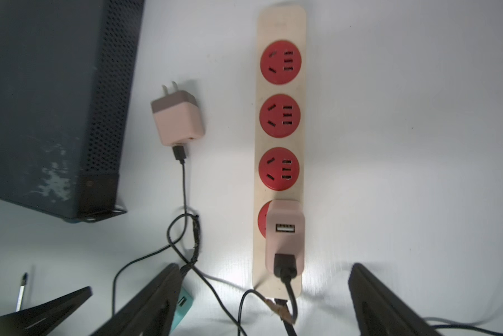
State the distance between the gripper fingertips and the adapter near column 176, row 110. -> Approx. 6.6 inches
